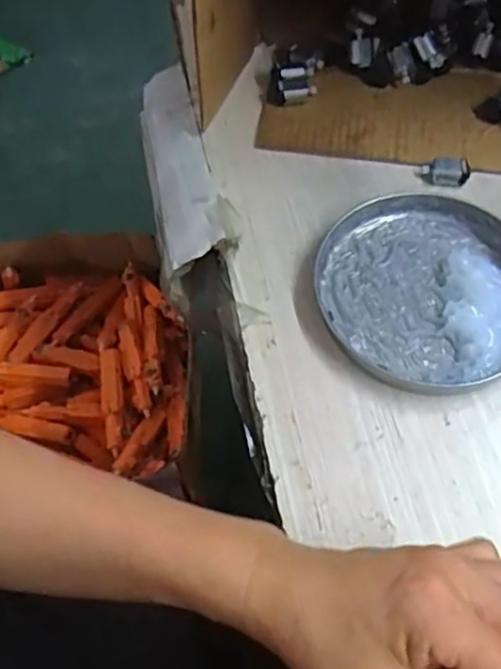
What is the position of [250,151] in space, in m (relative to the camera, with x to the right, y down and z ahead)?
(0.000, -0.143, 0.508)

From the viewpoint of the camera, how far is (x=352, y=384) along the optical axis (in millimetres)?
409

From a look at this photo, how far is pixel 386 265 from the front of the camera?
450 mm

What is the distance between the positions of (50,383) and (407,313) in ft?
1.654

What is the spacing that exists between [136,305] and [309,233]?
41.8cm

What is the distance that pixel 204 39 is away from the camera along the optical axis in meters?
0.431

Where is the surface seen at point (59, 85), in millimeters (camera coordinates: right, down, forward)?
(-442, -576, 1519)

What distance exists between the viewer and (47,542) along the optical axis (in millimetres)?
301

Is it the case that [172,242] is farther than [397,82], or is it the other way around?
[397,82]

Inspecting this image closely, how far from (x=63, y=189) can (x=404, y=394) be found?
4.355 ft

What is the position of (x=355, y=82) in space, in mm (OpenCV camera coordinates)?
(87, -208, 531)

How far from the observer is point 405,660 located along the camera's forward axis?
0.249 meters

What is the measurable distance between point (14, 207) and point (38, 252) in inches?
33.79

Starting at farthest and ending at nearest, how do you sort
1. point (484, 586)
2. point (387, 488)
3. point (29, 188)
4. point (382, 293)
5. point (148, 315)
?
point (29, 188), point (148, 315), point (382, 293), point (387, 488), point (484, 586)

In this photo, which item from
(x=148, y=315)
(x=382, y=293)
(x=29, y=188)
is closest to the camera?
(x=382, y=293)

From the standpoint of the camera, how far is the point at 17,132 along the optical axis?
1.520 m

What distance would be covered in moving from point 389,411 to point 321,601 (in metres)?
0.161

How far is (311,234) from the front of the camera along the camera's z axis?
467 mm

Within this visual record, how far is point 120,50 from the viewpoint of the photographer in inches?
57.95

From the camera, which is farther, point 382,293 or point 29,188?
point 29,188

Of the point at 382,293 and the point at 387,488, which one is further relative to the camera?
the point at 382,293

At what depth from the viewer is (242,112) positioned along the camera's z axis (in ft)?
1.719

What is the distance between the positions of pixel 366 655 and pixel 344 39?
0.467m
